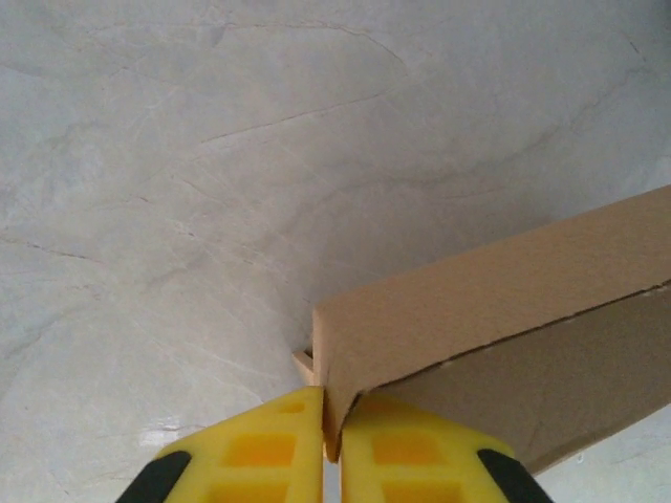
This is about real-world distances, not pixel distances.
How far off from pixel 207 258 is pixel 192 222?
20 millimetres

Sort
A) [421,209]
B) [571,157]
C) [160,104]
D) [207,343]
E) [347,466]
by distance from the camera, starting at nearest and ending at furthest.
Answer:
[347,466]
[160,104]
[207,343]
[421,209]
[571,157]

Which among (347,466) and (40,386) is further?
(40,386)

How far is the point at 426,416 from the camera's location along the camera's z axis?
75 millimetres

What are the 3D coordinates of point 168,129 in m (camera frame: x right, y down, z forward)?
(-0.080, -0.061, 0.202)

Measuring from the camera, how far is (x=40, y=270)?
0.645ft

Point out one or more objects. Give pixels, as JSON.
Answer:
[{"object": "cardboard wall", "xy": [493, 299]}]

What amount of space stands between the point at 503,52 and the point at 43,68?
0.242m

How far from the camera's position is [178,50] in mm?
199

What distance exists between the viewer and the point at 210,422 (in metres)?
0.226

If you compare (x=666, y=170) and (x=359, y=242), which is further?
(x=666, y=170)

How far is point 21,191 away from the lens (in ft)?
0.625

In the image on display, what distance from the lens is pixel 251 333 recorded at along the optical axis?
0.225m

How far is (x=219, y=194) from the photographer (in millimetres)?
212

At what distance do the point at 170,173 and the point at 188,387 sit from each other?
0.113 metres

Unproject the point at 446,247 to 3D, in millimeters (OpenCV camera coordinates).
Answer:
(70, -3, 247)

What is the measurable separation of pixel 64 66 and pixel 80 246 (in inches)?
3.31

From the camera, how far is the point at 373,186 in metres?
0.231
